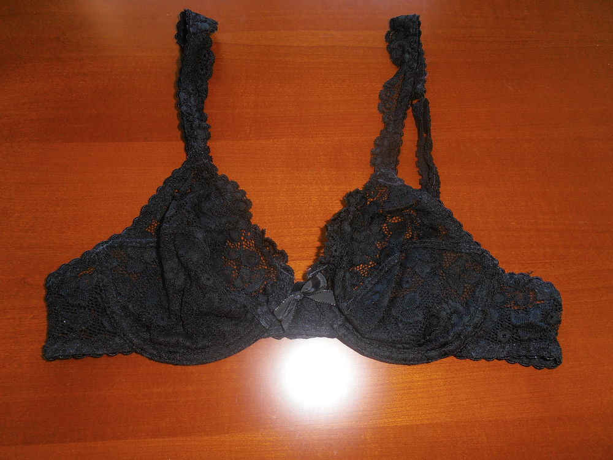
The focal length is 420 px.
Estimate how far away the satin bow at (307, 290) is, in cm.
31.9
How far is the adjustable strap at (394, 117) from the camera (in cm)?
38.4
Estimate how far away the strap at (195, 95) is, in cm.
39.5
